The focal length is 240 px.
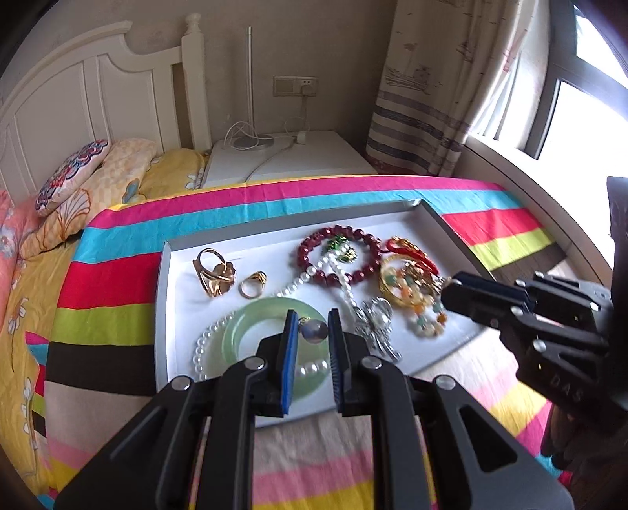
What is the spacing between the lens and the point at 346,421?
5.34 inches

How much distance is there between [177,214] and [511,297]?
1.126 ft

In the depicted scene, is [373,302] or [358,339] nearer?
[358,339]

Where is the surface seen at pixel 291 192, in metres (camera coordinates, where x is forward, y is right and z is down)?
(0.313, -0.029, -0.087)

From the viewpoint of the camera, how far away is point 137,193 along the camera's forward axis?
59.2 cm

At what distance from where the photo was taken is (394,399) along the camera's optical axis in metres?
0.06

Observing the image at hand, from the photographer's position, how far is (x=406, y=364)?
0.539 ft

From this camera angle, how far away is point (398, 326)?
18.7 centimetres

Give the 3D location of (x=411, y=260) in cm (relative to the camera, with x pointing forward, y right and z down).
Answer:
(22.9, 9.9, 0.2)

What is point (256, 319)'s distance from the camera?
0.17 metres

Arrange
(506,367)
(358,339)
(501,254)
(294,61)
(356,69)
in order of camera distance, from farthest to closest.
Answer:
(356,69)
(294,61)
(501,254)
(506,367)
(358,339)

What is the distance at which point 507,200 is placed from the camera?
384 millimetres

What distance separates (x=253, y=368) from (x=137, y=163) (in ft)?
2.80

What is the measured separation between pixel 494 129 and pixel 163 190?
3.413 feet

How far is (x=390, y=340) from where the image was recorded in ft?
0.58

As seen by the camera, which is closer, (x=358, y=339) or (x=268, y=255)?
(x=358, y=339)

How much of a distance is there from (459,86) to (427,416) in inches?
29.14

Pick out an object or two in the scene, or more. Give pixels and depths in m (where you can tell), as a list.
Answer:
- gold charm bracelet [412, 290]
- striped bedspread [118, 283]: 0.194 m
- grey pearl earring [314, 332]: 0.118 m
- grey tray [160, 314]: 0.151 m
- white nightstand [287, 157]: 0.718 m
- pearl necklace [198, 350]
